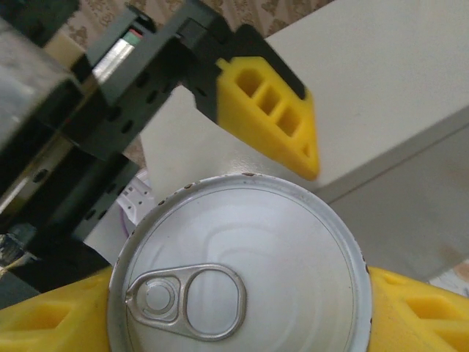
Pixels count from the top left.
Q1. If the robot turned its wrist camera as little as possible so that the pale pull-tab lid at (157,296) ended up dead centre, would it turn left or right?
A1. left

Q2. Moving the pale pull-tab lid away from the photo's centre by pulling: which side is the puller on, left or right?
A2. left

